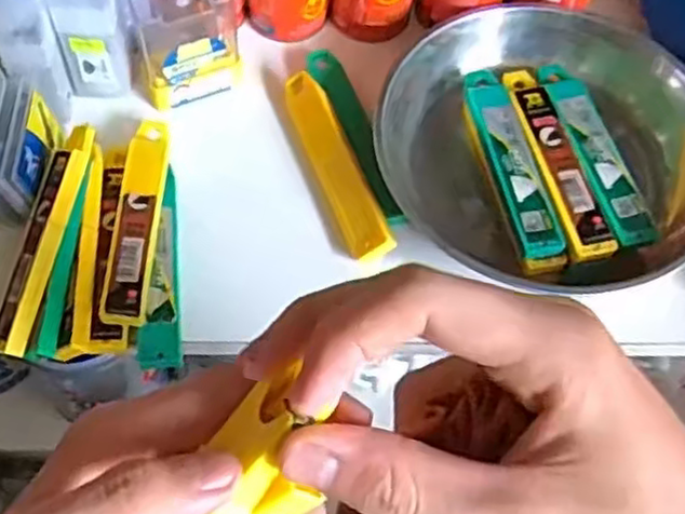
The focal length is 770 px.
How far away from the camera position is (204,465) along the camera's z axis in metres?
0.20

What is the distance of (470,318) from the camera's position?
0.636 feet

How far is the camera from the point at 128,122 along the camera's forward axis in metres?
0.49

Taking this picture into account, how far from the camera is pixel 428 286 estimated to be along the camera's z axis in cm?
19.4

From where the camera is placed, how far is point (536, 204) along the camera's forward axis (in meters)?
0.46

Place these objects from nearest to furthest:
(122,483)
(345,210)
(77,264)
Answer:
(122,483)
(77,264)
(345,210)

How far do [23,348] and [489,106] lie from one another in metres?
0.31

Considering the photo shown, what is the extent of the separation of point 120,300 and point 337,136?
0.17 m

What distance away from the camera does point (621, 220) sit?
454 millimetres

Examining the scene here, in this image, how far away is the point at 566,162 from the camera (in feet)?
1.54

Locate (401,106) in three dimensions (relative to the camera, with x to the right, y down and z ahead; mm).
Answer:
(37, -95, 488)

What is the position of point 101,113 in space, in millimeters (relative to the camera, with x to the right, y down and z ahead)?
(-157, -93, 488)

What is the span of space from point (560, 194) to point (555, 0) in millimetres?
137

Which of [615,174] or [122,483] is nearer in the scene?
[122,483]

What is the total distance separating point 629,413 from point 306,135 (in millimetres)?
322

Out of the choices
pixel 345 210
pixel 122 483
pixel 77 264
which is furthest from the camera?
pixel 345 210

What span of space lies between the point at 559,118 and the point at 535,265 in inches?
3.75

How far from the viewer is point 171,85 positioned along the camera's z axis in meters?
0.48

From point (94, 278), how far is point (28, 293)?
36mm

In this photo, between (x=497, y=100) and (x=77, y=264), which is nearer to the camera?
(x=77, y=264)

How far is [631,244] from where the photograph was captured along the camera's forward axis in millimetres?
454

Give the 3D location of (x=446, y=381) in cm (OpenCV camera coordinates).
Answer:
(3.0, 3.6, 23.3)

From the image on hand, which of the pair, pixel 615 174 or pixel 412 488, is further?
pixel 615 174
